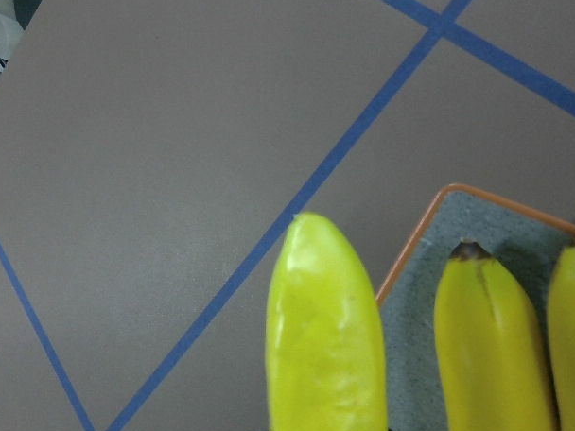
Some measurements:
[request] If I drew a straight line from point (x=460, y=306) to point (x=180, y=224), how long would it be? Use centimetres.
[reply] 23.5 cm
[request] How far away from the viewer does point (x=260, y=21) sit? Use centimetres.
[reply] 33.4 cm
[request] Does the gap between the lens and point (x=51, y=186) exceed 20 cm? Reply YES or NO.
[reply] YES
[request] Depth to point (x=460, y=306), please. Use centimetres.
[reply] 17.1 cm
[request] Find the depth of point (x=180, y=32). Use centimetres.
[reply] 37.3 cm
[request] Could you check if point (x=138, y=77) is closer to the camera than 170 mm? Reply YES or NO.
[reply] NO
